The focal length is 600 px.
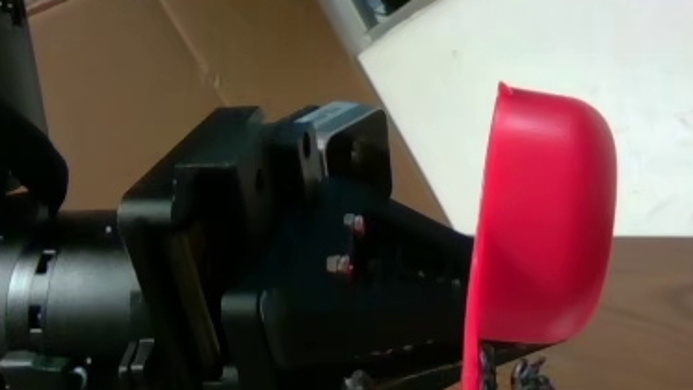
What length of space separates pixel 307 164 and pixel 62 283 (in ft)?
0.228

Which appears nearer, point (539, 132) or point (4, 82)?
point (539, 132)

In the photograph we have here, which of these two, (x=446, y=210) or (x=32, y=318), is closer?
(x=32, y=318)

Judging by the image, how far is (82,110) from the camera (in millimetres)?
817

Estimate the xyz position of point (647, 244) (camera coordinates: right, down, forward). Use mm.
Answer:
(347, 56, 652)

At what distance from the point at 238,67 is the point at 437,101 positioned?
0.290 meters

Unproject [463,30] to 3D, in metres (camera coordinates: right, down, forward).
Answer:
(0.149, -0.207, 0.754)

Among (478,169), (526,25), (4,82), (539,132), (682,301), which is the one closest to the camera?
(539,132)

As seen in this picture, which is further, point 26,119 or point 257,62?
point 257,62

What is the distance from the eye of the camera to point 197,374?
0.494 feet

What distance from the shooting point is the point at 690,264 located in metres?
0.569

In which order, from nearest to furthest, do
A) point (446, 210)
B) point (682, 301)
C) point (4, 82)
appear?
point (4, 82) < point (682, 301) < point (446, 210)

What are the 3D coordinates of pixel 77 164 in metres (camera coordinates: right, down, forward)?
(-0.335, -0.038, 0.814)

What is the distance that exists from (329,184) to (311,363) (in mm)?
59

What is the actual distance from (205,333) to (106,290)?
31 millimetres

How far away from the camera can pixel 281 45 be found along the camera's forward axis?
36.52 inches

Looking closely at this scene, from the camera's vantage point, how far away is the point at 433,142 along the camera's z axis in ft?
3.115

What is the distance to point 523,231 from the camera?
121mm

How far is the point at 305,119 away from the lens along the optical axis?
202mm

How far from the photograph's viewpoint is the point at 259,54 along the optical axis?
91.4cm

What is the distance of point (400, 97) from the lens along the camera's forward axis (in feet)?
3.167

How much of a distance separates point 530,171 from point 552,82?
23.52 inches

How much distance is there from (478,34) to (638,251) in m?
0.324
